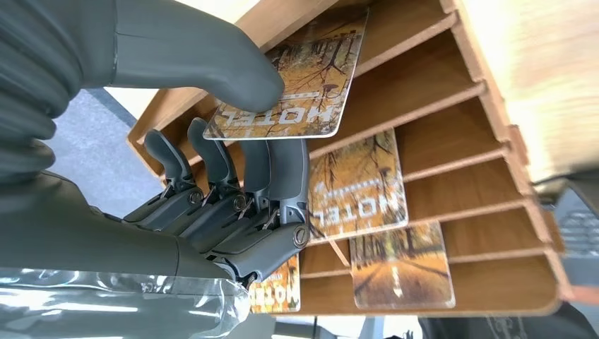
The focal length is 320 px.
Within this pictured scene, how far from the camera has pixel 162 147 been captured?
0.17 m

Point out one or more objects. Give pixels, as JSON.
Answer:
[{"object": "rack", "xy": [452, 127]}]
